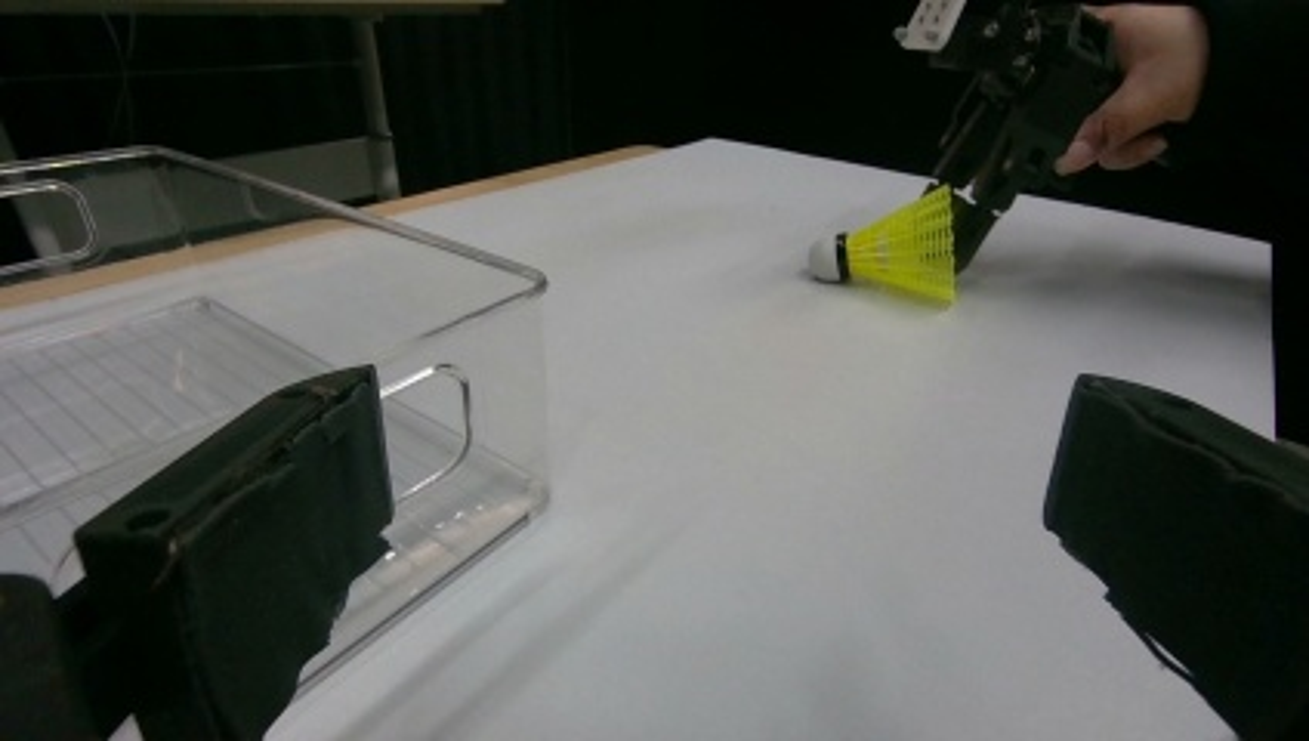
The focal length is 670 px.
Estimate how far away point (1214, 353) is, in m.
0.339
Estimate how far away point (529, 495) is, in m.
0.210
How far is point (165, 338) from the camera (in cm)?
30.6
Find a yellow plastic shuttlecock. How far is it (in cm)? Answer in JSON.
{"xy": [896, 254], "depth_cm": 36.9}
